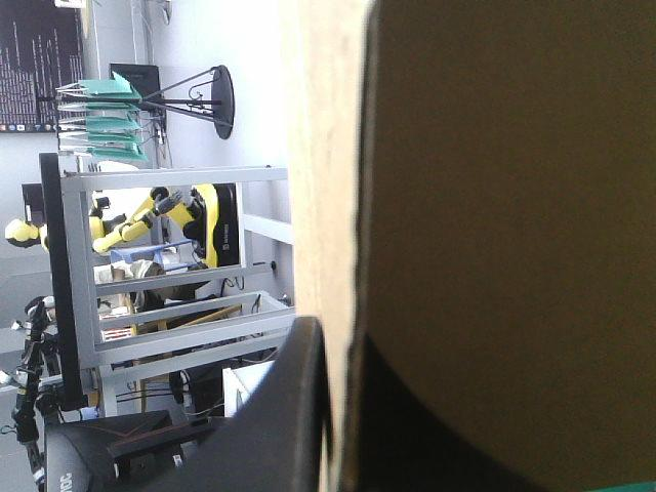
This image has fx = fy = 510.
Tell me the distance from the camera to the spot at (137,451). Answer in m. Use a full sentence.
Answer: The spot at (137,451) has a depth from the camera of 1.47 meters.
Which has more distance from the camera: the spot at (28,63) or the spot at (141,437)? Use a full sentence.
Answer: In terms of distance to the camera, between the spot at (141,437) and the spot at (28,63) the larger belongs to the spot at (28,63).
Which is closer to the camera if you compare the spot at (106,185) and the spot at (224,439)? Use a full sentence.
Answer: Of the spot at (106,185) and the spot at (224,439), the camera is closer to the spot at (224,439).
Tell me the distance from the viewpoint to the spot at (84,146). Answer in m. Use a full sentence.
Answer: From the viewpoint of this photo, the spot at (84,146) is 4.49 meters away.
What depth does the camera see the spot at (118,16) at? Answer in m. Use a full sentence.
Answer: Relative to the camera, the spot at (118,16) sits at a depth of 5.18 meters.
